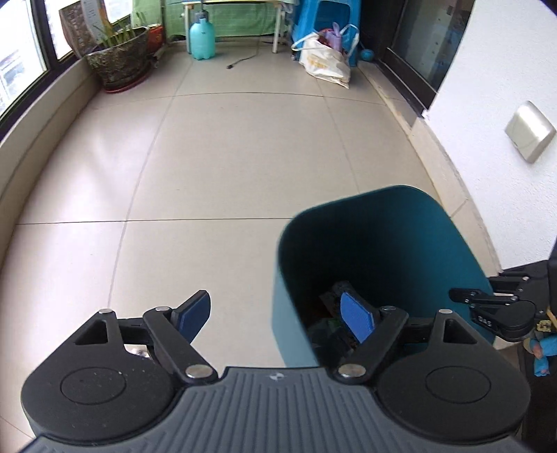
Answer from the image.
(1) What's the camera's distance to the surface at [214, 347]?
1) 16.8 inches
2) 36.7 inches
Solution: 1)
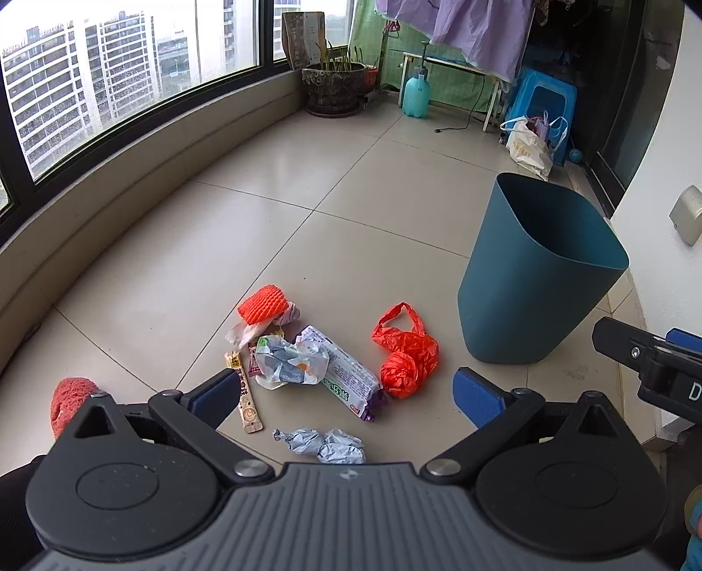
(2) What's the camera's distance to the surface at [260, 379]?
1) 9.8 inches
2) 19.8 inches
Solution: 2)
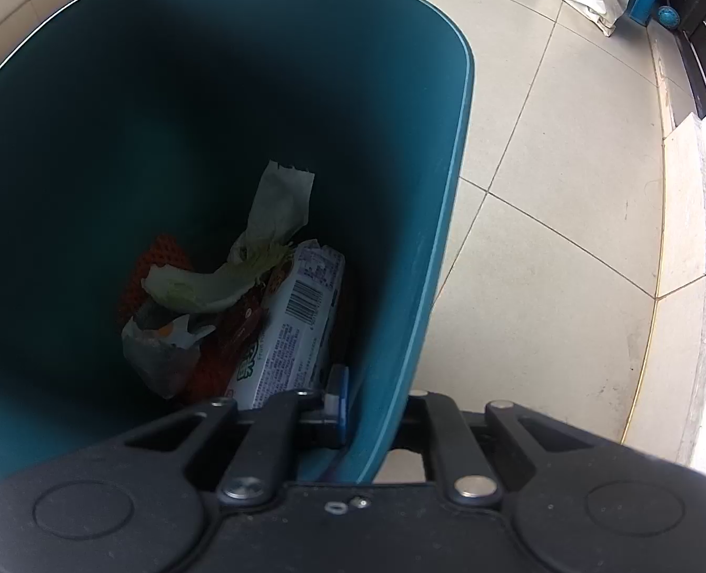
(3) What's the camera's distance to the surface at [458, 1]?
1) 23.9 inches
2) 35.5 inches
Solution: 1)
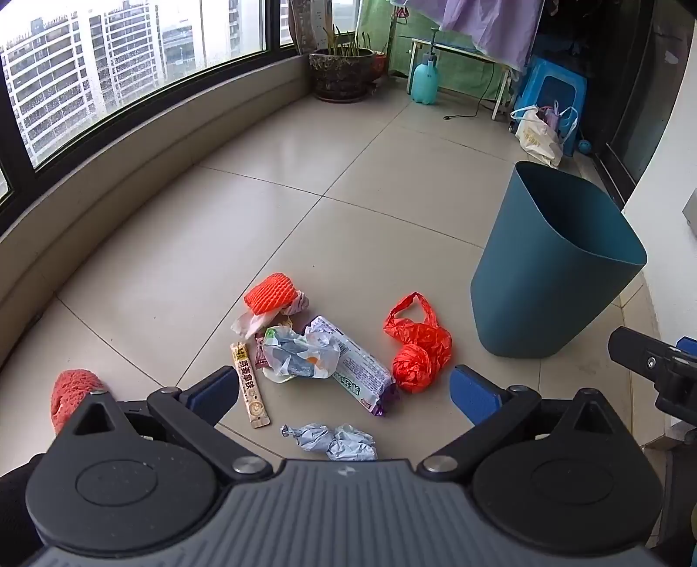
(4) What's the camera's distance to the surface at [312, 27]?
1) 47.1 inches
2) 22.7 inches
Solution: 1)
